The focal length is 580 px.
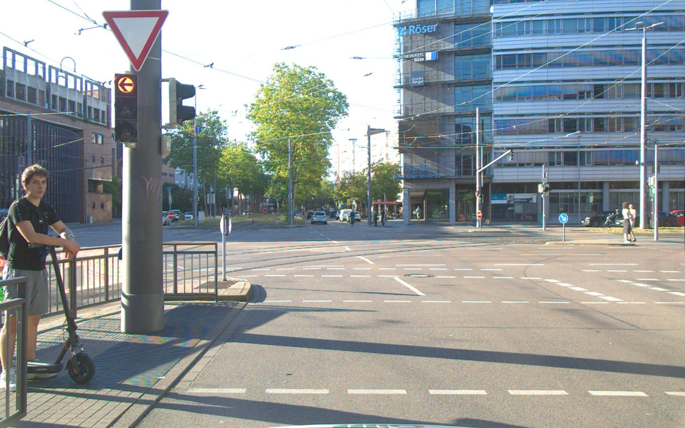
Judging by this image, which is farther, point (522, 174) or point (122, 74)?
point (522, 174)

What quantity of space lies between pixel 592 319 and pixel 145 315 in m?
6.33

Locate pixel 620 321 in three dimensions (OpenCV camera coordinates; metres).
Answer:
(3.99, 1.54, 8.45)

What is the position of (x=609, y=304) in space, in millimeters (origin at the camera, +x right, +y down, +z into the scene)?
(4534, 1548, 9981)

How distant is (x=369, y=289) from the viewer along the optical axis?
1147 cm

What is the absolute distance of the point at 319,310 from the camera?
30.4 feet

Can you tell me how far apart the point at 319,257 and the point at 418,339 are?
13.0m

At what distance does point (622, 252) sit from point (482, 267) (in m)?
8.30

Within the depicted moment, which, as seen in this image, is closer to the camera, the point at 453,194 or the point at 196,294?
the point at 196,294

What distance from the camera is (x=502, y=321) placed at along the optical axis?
324 inches

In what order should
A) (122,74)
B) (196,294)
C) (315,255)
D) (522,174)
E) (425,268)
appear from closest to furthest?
(122,74) → (196,294) → (425,268) → (315,255) → (522,174)

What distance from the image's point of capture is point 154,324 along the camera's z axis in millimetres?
7386

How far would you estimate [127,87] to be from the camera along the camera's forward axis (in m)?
6.87

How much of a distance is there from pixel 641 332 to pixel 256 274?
9.41m

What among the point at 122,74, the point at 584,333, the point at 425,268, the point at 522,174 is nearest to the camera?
the point at 122,74

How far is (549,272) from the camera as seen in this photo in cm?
1497

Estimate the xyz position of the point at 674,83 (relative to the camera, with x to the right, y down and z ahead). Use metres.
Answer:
(33.42, -12.35, 58.95)

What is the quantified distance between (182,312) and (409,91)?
5843 centimetres

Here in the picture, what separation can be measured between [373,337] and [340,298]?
128 inches

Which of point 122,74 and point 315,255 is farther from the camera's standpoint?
point 315,255

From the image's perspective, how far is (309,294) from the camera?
10944 millimetres

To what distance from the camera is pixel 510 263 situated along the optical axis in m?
17.4

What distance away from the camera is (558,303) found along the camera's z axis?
9897 mm
